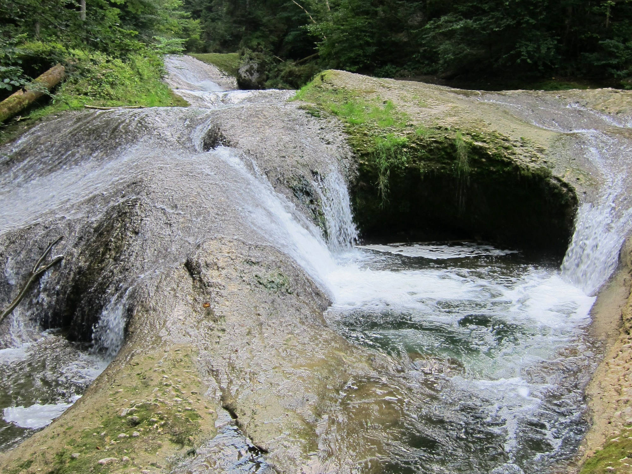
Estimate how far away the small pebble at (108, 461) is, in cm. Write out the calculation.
Endpoints: (97, 463), (118, 459)
Real span: about 11.4 cm
Span in the image = sqrt((118 - 97)^2 + (463 - 459)^2) = 21 px
Focal length: about 480 px
Depth = focal length * real span / span in the image = 480 * 11.4 / 21 = 260.6 cm
